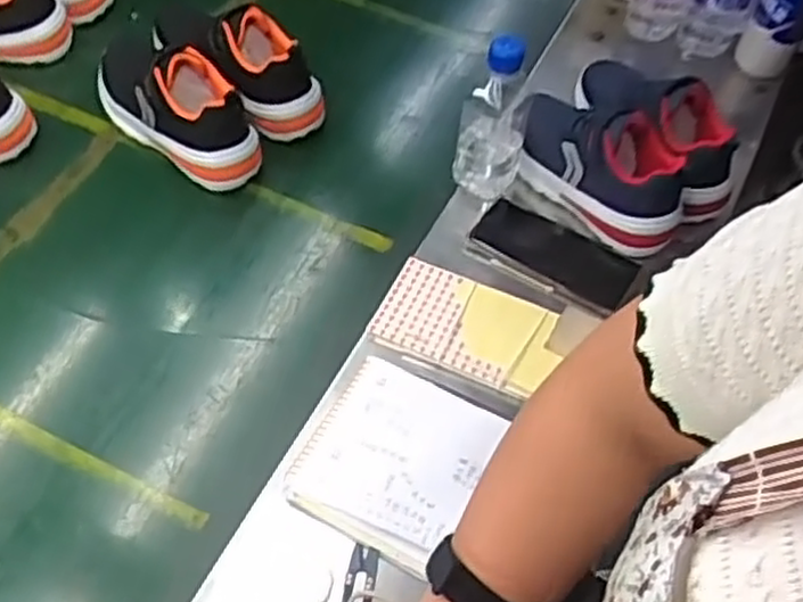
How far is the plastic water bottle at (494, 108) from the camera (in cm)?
83.2
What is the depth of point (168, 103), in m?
0.867
